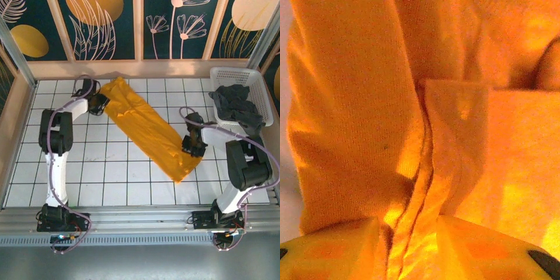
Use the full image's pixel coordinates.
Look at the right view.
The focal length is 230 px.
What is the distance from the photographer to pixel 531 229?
0.146 m

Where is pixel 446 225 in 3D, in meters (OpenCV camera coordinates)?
(0.009, 0.030, 0.080)

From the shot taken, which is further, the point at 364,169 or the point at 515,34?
the point at 515,34

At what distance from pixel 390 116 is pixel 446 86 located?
31mm

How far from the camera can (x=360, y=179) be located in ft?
0.264

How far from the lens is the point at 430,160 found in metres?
0.094

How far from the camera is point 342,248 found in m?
0.064

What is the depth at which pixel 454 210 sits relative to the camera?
4.31 inches

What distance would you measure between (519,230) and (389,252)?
0.088 metres

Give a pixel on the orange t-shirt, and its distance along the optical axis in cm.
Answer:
(363, 128), 7.7 cm

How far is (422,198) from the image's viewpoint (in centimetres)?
9.3

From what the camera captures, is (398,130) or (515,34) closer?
(398,130)

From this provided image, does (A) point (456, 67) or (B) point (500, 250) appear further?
(A) point (456, 67)

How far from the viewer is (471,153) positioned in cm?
11.0

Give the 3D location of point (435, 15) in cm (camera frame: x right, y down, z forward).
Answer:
(0.6, -4.8, 8.9)

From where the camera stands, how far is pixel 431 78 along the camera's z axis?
0.316 ft

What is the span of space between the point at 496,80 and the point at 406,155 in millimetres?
69
